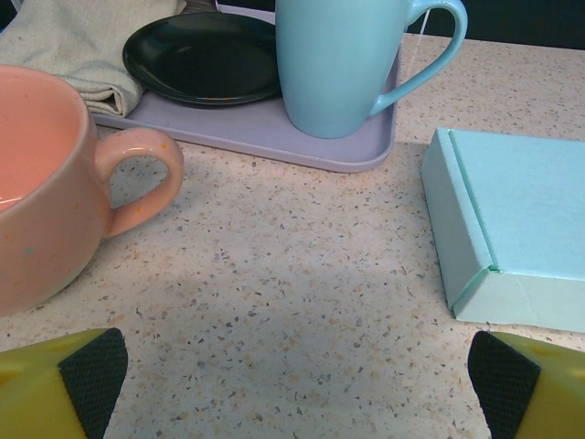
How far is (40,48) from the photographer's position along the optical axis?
27.1 cm

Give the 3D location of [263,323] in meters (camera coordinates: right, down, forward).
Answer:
(-0.014, 0.051, 0.175)

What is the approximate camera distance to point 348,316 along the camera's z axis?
0.179 meters

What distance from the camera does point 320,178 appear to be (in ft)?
0.792

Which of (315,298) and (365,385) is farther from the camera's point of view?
(315,298)

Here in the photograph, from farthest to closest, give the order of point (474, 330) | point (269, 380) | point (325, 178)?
1. point (325, 178)
2. point (474, 330)
3. point (269, 380)

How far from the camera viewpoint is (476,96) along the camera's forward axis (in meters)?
0.322

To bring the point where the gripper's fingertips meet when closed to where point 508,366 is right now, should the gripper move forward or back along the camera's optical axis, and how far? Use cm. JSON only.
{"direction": "back", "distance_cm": 1.7}

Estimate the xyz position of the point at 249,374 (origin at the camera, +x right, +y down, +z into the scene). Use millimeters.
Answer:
(-19, 70, 159)

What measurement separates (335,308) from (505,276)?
7.9 centimetres

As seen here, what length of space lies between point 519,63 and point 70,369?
0.452 metres

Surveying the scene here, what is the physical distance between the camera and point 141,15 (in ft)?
1.036

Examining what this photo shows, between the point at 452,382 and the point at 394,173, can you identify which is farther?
the point at 394,173

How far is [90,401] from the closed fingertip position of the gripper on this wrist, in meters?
0.049

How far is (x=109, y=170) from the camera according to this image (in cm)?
15.1

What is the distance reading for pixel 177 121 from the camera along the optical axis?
267mm

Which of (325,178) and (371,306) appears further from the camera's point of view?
(325,178)

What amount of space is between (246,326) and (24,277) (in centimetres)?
9.4

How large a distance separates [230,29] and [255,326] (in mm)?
276

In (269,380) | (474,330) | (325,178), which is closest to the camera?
(269,380)

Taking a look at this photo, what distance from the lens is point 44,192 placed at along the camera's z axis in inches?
4.76

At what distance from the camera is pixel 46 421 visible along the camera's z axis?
0.215ft

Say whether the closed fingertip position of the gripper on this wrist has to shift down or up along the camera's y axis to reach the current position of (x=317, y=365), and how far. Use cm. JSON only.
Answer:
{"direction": "down", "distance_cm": 3.3}

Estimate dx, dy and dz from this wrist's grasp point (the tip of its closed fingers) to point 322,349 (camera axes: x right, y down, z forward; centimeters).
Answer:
(1.3, 2.8, 7.5)

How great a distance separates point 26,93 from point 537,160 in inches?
10.44

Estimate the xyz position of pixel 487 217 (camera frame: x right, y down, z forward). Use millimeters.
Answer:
(94, -1, 170)

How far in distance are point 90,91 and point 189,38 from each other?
103 millimetres
